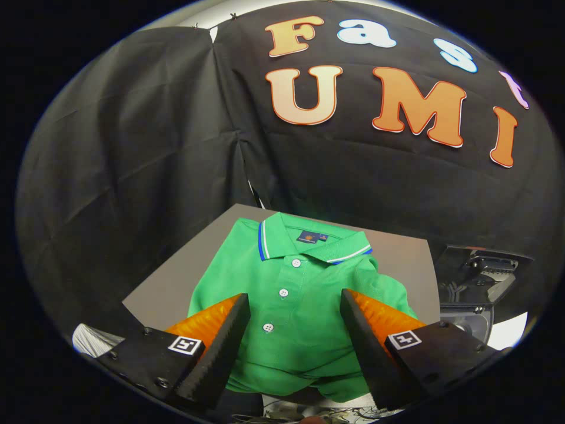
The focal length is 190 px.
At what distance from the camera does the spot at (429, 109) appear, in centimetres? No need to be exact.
~41 cm.
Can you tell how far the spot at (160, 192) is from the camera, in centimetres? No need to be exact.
~53 cm.
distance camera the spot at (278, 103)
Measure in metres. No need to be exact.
~0.64 m.
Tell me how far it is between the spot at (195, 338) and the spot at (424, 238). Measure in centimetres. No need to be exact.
~96 cm.
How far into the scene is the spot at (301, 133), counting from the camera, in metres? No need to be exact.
~0.69 m.
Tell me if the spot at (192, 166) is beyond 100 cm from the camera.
No.
